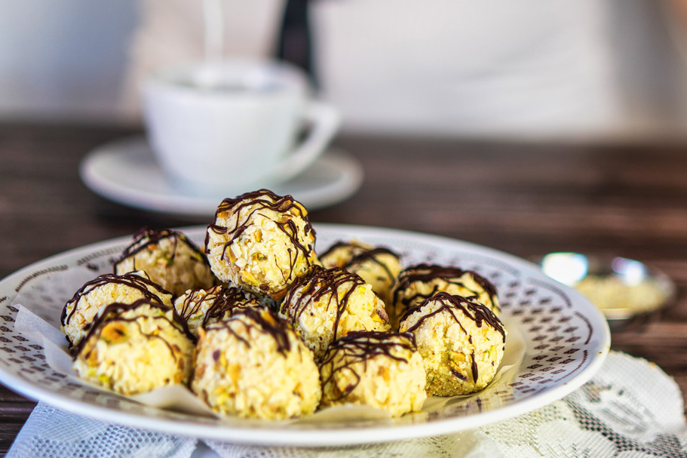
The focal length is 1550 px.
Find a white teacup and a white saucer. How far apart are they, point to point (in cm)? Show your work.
White teacup: pixel (234, 124), depth: about 80.8 cm
White saucer: pixel (156, 189), depth: about 83.1 cm
Offset across the image: about 5.6 cm
Depth offset = 83.1 - 80.8 = 2.3 cm
Total distance = sqrt(offset across the image^2 + depth offset^2) = sqrt(5.6^2 + 2.3^2) = 6.1 cm
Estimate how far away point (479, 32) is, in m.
1.116
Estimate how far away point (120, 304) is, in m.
0.559
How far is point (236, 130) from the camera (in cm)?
81.0
